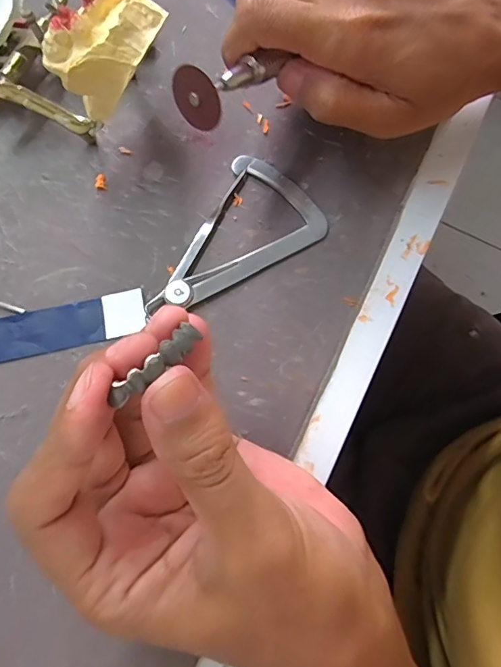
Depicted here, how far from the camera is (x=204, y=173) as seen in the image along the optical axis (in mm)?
246

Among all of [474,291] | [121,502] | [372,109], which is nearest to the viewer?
[121,502]

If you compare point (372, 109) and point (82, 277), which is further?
point (82, 277)

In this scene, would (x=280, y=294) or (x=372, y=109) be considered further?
(x=280, y=294)

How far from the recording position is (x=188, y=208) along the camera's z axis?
241 mm

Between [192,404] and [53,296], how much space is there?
0.128 meters

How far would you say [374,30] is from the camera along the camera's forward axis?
17.7 centimetres

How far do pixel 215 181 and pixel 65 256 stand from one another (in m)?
0.084

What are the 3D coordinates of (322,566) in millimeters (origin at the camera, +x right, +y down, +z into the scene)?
(21, 65, 150)

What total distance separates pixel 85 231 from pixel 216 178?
0.072m

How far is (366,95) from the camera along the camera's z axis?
0.651 feet

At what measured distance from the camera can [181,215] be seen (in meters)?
0.241

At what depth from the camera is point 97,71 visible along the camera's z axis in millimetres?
187

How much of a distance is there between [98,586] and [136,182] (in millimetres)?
178

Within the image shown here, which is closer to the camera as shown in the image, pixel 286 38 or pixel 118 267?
pixel 286 38

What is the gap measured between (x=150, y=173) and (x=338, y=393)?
5.73 inches

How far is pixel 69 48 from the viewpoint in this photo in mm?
183

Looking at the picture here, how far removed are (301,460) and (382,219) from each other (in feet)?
0.406

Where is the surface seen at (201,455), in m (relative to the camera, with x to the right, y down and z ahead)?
(-0.013, 0.031, 0.136)

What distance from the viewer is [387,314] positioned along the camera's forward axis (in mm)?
236

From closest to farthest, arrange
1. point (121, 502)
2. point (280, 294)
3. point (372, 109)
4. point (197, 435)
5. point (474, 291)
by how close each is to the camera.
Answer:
point (197, 435)
point (121, 502)
point (372, 109)
point (280, 294)
point (474, 291)

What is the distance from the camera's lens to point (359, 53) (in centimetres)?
18.3

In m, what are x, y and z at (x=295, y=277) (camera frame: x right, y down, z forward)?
(0.023, -0.029, 0.235)
